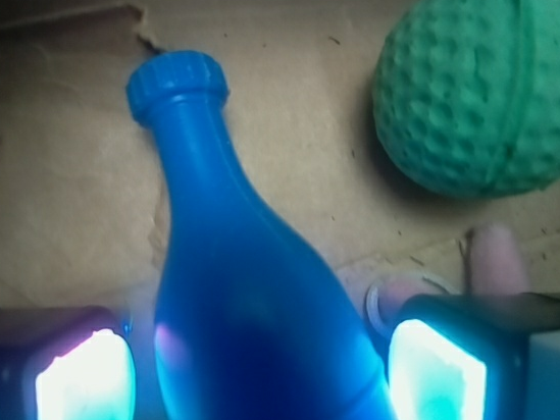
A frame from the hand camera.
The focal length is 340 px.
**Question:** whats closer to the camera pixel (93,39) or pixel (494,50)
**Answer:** pixel (494,50)

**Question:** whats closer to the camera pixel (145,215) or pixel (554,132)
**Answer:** pixel (554,132)

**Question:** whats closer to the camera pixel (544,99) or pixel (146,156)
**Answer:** pixel (544,99)

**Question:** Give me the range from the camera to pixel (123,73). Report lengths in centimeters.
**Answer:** 9.5 centimetres

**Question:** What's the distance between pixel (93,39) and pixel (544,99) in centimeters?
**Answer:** 11.5 centimetres

